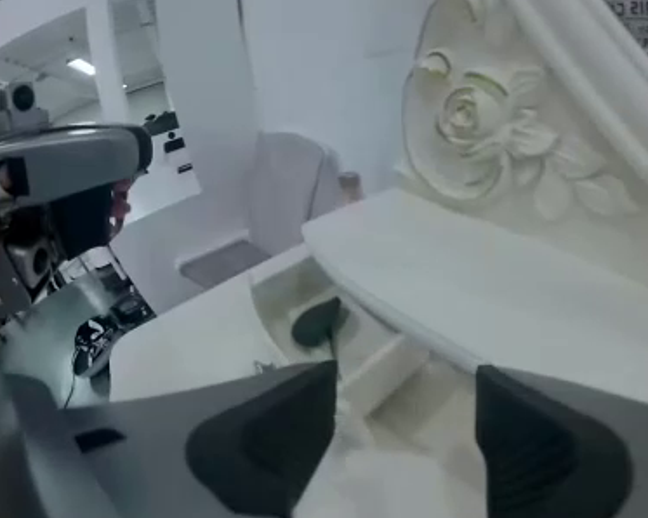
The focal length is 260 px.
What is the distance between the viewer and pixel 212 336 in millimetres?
318

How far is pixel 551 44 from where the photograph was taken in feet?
0.275

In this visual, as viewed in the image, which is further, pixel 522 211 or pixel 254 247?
pixel 254 247

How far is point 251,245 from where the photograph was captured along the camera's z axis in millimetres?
946

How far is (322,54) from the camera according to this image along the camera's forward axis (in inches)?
14.91

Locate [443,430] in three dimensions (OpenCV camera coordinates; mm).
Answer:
(81, 132, 166)

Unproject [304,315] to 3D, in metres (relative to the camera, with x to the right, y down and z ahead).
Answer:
(-0.020, 0.056, 0.268)

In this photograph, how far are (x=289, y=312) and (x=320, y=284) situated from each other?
0.142 ft

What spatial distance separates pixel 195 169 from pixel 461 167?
32.79 inches

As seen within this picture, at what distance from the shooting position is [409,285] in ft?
0.564

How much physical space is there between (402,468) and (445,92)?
0.977 ft

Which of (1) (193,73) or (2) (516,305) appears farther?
(1) (193,73)

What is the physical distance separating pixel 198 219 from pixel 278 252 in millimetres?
344

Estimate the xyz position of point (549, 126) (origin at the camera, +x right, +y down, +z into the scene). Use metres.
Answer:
(0.145, -0.090, 0.118)

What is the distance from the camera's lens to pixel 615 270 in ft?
0.368

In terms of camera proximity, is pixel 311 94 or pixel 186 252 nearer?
pixel 311 94

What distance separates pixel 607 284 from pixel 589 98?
0.436 ft

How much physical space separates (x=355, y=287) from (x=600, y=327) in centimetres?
16.5

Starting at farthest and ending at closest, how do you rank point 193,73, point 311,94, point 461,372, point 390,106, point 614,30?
1. point 193,73
2. point 311,94
3. point 390,106
4. point 461,372
5. point 614,30

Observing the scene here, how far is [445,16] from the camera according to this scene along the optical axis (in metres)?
0.139

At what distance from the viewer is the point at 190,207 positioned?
2.806 ft

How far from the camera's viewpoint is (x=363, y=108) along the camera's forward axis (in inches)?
13.54

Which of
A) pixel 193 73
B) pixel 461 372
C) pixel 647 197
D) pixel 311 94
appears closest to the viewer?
pixel 647 197
